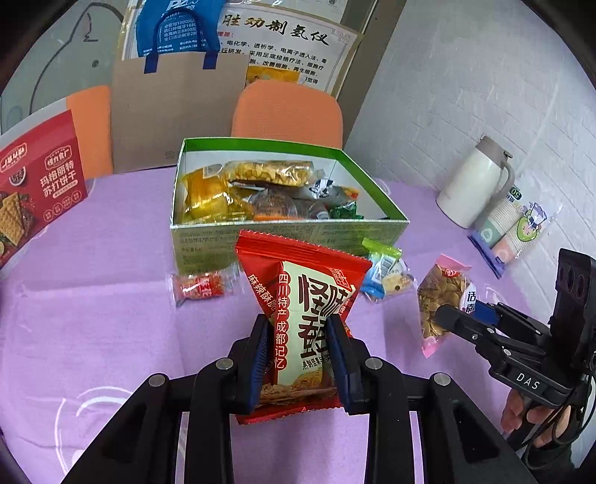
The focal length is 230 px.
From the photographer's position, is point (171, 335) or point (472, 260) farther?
point (472, 260)

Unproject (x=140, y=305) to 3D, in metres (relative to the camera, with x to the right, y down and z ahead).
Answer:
(-0.151, 0.041, 0.178)

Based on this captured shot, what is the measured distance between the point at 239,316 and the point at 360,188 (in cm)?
27.7

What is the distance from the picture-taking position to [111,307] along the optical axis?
16.4cm

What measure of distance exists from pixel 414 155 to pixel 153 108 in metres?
0.881

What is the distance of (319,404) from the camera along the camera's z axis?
9.9 centimetres

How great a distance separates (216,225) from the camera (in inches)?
7.00

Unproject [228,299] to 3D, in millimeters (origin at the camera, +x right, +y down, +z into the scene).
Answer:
(-69, 37, 212)

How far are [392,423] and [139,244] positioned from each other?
280 mm

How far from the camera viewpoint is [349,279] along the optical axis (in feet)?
0.423

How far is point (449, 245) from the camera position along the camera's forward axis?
1.361 ft

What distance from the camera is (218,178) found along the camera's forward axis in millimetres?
206

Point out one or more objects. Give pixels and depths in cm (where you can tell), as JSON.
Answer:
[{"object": "red cracker box", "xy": [34, 186]}, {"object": "pink bag", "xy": [440, 298], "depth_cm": 16.1}, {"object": "white kettle", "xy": [473, 186], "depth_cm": 43.4}, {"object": "red snack bag", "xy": [304, 298], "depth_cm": 10.1}, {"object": "small red candy pack", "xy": [201, 285], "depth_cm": 19.3}, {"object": "green box", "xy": [291, 233]}]

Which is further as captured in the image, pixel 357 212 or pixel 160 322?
pixel 357 212

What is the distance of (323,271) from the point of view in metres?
0.119

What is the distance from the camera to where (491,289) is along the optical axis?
368mm

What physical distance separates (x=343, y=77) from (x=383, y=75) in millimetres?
183

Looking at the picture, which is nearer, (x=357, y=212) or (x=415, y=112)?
(x=357, y=212)
